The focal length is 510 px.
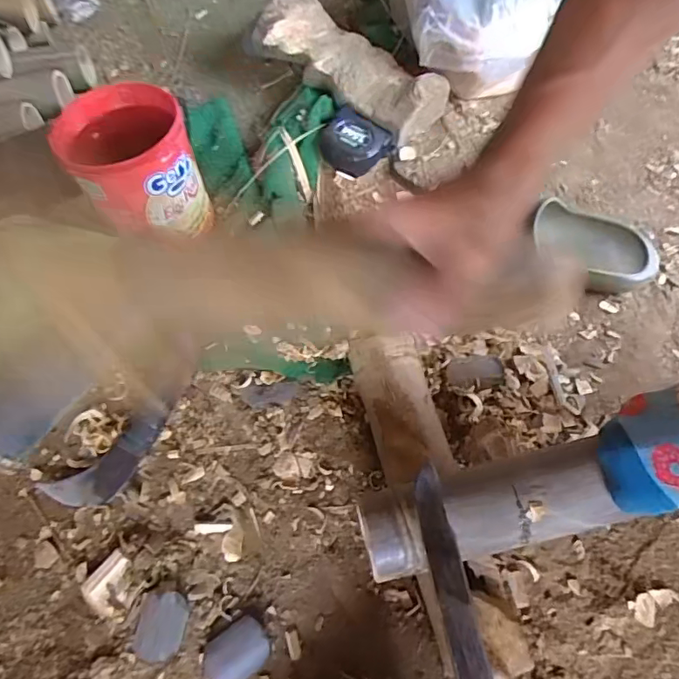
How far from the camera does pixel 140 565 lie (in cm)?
48.0

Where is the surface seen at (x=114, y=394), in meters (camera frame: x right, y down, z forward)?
(-0.244, 0.060, 0.554)

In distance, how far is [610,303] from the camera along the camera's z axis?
1.952ft

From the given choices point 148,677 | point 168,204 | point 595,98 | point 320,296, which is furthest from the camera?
point 168,204

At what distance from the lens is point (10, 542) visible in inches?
19.87

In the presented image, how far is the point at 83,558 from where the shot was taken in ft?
1.624

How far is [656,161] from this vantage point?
27.48 inches

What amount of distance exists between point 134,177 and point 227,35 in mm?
468

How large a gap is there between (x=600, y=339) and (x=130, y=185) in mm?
544

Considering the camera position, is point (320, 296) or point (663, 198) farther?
point (663, 198)

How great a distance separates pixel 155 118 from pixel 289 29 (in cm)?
27.6

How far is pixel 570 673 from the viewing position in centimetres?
43.8

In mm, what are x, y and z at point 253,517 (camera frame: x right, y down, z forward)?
(-85, 176, 504)

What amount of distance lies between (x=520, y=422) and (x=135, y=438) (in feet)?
1.324

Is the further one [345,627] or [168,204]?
[168,204]

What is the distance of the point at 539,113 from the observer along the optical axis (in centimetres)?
28.8

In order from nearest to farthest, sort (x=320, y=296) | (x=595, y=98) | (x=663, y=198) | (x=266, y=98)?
(x=320, y=296), (x=595, y=98), (x=663, y=198), (x=266, y=98)

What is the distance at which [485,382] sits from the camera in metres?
0.546

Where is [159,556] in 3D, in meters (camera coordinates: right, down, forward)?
(-0.171, 0.206, 0.485)

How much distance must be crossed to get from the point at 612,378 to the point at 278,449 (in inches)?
14.42

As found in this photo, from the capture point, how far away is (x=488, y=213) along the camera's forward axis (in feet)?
0.938

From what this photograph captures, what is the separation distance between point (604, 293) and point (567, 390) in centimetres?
13.4

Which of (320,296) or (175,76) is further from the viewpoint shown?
(175,76)
